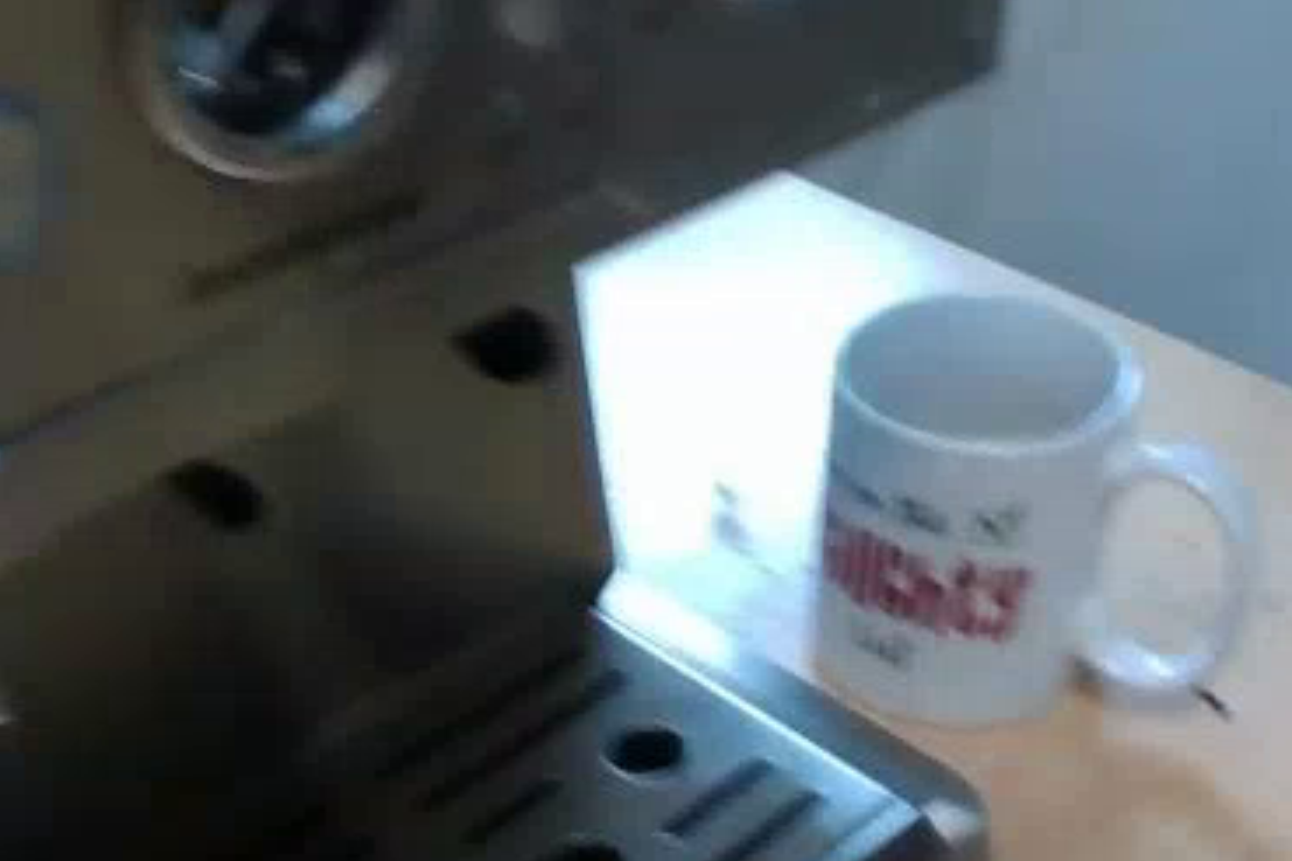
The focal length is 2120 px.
I'm wondering whether the white mug is less wide than 30 centimeters. Answer yes or no.
=> yes
How far from the espresso machine at (236, 40) is the white mug at (971, 512), in centimetres? Round it. Digits only.
=> 30
Quick one: depth of the espresso machine, in centimetres? Round it. Digits only.
=> 26
